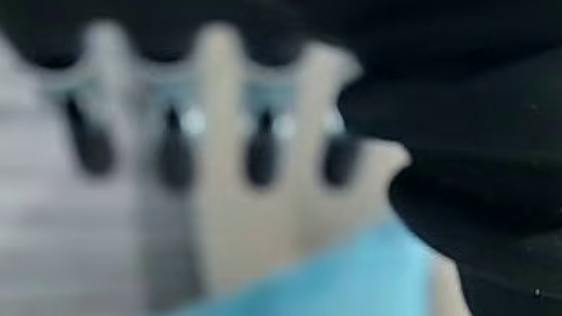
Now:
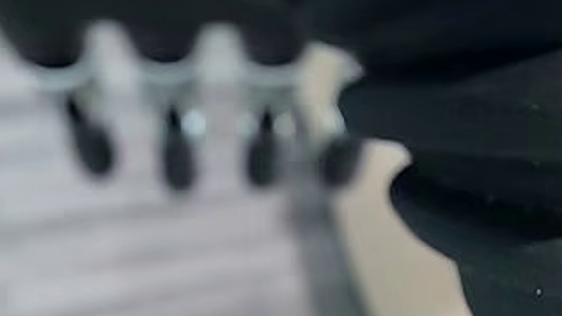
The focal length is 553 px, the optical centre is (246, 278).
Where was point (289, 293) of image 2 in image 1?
[122, 249]
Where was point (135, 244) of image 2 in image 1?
out of view
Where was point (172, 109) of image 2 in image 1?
on the gripper
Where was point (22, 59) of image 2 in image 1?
on the gripper
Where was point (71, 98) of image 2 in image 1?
on the gripper
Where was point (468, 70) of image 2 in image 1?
on the gripper
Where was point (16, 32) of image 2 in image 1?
on the gripper
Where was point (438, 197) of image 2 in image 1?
on the gripper
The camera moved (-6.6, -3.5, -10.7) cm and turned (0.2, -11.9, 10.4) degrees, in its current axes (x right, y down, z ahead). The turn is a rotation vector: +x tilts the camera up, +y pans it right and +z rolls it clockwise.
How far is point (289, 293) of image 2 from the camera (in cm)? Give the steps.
Match in image 1: (122, 249)
Lens distortion: small
With the camera's turn undone = (122, 249) rotated by (-0.2, 11.9, -10.4) degrees = (235, 264)
Parallax in x = 235 − 289 = -54 px
Pixels from centre = 235 − 246 = -11 px
Depth = (focal length × move right − pixels from centre × move ahead) ÷ parallax = (553 × (-6.6) − (-11) × (-10.7)) ÷ (-54) = (-3649.8 − 117.7) ÷ (-54) = -3767.5 ÷ (-54) = 69.8 cm
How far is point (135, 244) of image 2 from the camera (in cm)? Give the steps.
Match in image 1: out of view, so can't triangulate
Depth ≈ 66.5 cm
